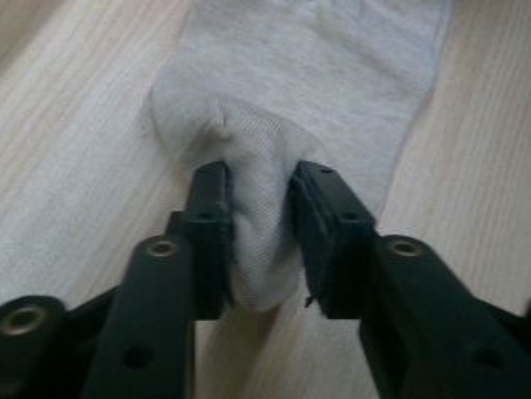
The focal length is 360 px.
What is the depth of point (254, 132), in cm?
9.9
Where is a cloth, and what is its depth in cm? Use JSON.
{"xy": [296, 80], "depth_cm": 12.9}
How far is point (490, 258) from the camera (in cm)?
11.6
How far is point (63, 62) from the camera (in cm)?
12.2
